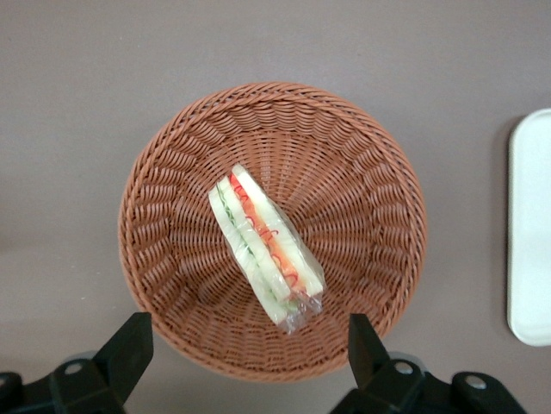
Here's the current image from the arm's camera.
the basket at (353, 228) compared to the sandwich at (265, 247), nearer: the sandwich
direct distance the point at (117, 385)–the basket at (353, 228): 11.0 inches
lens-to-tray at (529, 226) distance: 14.6 inches
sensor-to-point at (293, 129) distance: 13.4 inches
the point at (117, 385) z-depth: 4.5 inches
